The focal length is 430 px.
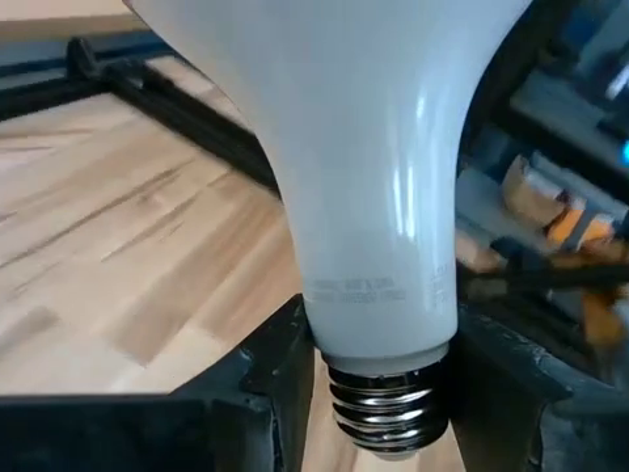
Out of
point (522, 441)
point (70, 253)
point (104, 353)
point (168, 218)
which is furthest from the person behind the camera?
point (168, 218)

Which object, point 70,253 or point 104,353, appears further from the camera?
point 70,253

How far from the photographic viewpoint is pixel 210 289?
1.218 feet

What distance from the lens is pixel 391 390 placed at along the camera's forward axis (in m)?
0.083

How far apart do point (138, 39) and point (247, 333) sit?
1.629 feet

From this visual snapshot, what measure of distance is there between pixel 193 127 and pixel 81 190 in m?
0.174

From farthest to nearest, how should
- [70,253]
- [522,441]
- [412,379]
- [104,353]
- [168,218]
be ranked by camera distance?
[168,218] → [70,253] → [104,353] → [412,379] → [522,441]

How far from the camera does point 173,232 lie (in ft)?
1.319

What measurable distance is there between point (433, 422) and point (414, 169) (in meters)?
0.051

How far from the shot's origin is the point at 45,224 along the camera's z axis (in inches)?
13.71

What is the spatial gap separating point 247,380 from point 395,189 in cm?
4.1

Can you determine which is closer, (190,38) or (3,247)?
(190,38)

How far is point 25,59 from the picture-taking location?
0.472 meters

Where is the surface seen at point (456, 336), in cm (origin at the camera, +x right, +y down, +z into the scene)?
(2.8, 2.0, 8.2)

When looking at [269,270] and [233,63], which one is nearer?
[233,63]

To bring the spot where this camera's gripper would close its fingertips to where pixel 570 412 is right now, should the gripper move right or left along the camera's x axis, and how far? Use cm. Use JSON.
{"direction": "right", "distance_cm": 1.9}

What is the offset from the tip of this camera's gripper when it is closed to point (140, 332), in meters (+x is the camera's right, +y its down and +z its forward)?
(-0.141, 0.051, 0.206)

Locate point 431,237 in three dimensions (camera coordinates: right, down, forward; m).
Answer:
(0.022, 0.000, 0.081)

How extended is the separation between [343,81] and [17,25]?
21.65 inches

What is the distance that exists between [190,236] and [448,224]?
356 millimetres

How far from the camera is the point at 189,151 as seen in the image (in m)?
0.511

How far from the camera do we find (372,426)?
8.5 cm

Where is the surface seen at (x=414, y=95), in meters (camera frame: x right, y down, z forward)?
(0.017, -0.024, 0.072)

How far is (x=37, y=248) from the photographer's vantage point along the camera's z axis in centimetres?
32.9

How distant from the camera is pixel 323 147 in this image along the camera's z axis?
0.248 ft

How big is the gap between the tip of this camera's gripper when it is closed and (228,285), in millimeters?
290

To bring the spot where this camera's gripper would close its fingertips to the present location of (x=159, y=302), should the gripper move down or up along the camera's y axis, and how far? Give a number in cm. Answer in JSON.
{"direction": "down", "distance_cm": 3.3}
